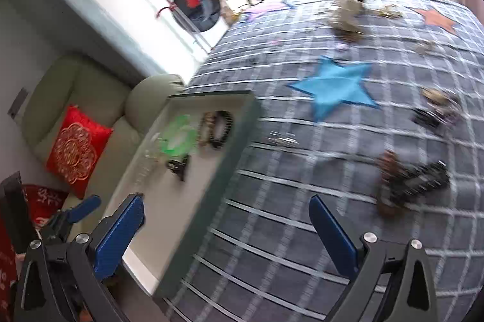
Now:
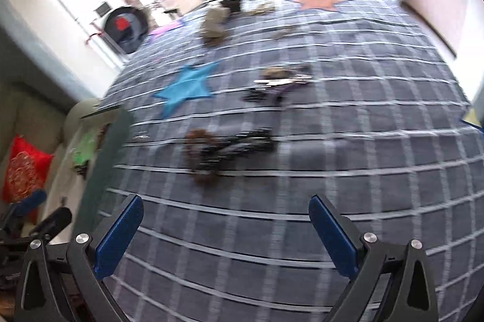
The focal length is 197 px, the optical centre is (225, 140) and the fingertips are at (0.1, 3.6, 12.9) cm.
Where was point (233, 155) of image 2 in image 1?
[429, 189]
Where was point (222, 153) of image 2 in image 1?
[422, 185]
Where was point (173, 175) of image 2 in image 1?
[343, 200]
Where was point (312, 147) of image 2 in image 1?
[469, 187]
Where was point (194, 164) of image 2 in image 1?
[384, 194]
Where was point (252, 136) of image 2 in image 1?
[435, 169]
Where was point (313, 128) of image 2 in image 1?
[469, 168]
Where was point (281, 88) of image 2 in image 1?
[446, 118]
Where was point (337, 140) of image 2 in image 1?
[481, 183]
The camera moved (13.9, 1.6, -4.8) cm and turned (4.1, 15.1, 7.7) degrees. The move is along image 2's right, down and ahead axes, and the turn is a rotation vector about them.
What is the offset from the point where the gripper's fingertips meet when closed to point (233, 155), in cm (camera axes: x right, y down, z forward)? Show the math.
Match in image 1: (429, 189)
Lens distortion: too large to triangulate
Estimated depth ≈ 18.8 cm
Right of the camera = (x - centre x) · depth / focal length = (233 - 225) · 18.8 / 197 = 0.8 cm
Down from the camera = (y - centre y) · depth / focal length = (155 - 140) · 18.8 / 197 = 1.4 cm
From the fingertips = (right, down, depth) - fingertips = (0.8, 1.4, 18.8) - (0.1, 3.6, 12.9) = (0.7, -2.2, 5.9) cm
Between the fingers? no
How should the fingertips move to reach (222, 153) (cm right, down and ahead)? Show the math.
Match in image 1: (422, 185)
Lens distortion: too large to triangulate
Estimated depth ≈ 19.4 cm
Right of the camera = (x - centre x) · depth / focal length = (222 - 225) · 19.4 / 197 = -0.3 cm
Down from the camera = (y - centre y) · depth / focal length = (153 - 140) · 19.4 / 197 = 1.3 cm
From the fingertips = (right, down, depth) - fingertips = (-0.3, 1.3, 19.4) - (0.1, 3.6, 12.9) = (-0.4, -2.3, 6.5) cm
Between the fingers? no
